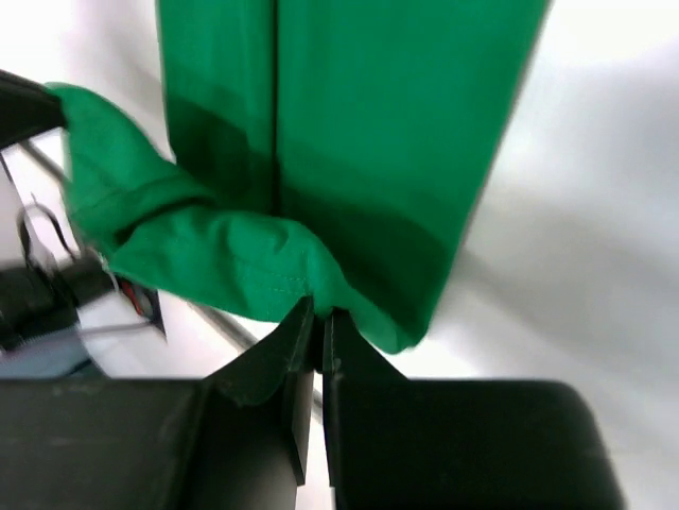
The range offset of the point at (7, 292) beyond the point at (234, 219) is 261 mm.
The range offset of the point at (111, 359) beyond the point at (326, 116) is 648 mm.
The range offset of the point at (80, 181) beyond the point at (295, 335) is 114 mm.
The z-distance from the camera to the point at (93, 139) is 214 mm.
